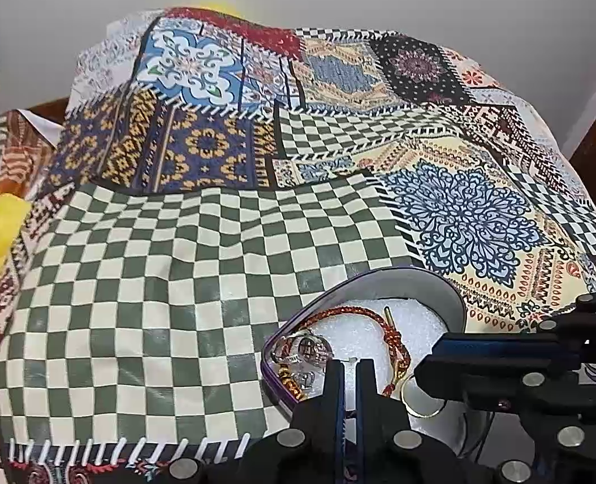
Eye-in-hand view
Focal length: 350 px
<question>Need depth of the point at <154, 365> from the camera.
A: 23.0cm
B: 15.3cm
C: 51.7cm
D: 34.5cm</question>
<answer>B</answer>
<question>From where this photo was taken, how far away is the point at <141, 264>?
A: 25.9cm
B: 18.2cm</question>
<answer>B</answer>
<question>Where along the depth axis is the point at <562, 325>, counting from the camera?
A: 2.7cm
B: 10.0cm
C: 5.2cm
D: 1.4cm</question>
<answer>B</answer>
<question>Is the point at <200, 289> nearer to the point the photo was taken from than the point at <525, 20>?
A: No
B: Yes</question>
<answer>B</answer>
